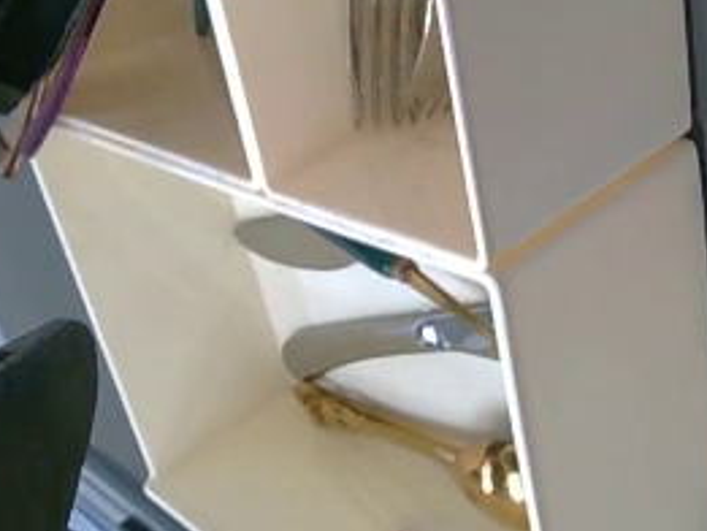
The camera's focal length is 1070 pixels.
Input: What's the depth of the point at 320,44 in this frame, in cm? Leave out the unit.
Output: 25.3
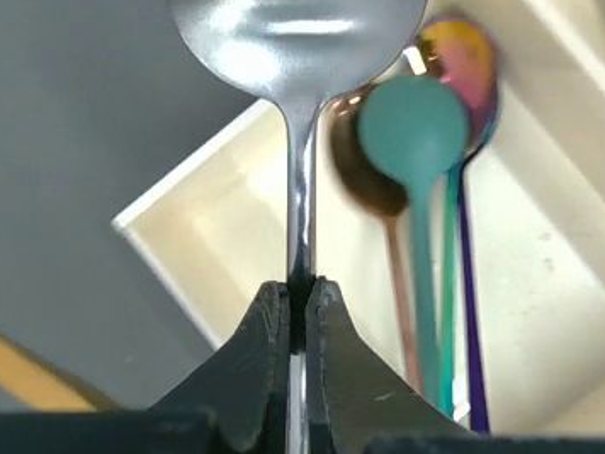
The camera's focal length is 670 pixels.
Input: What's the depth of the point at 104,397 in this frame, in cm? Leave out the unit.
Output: 28.9
